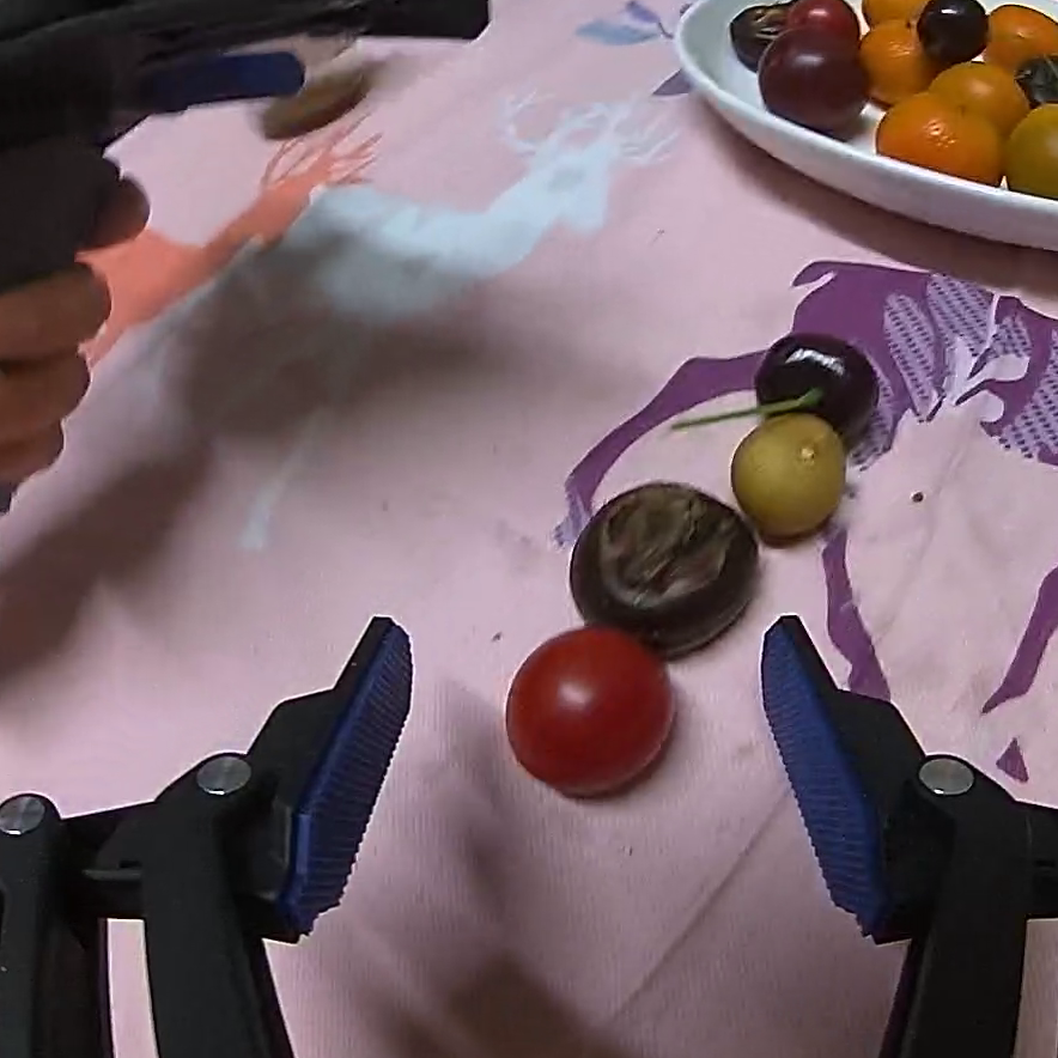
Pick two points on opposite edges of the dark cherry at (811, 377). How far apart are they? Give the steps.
Real size ≈ 2.9 cm
Opposite edges: (762, 358), (876, 402)
Apparent size = sqrt((876 - 762)^2 + (402 - 358)^2) = 122 px
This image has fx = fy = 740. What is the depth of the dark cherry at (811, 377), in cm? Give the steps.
Depth = focal length * real size / apparent size = 740 * 2.9 / 122 = 17.6 cm
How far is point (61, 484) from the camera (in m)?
0.211
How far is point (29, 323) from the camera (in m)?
0.125
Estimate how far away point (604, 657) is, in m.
0.124
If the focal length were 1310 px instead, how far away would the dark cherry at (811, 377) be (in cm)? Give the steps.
Depth = focal length * real size / apparent size = 1310 * 2.9 / 122 = 31.1 cm
